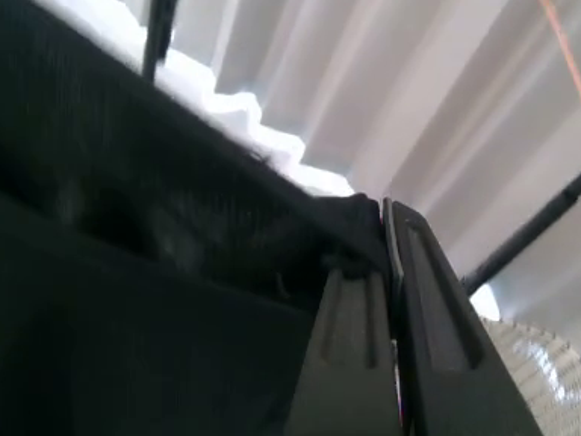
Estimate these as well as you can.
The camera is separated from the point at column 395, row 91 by 131 centimeters.
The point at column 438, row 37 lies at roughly 116 centimeters from the camera.
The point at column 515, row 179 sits 120 centimeters from the camera.
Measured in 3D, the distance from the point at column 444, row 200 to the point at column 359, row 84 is 40 centimeters.
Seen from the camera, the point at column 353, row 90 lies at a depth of 137 centimeters.
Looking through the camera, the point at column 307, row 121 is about 154 centimeters away.
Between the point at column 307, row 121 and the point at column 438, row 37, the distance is 50 centimeters.
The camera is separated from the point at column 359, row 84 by 135 centimeters.
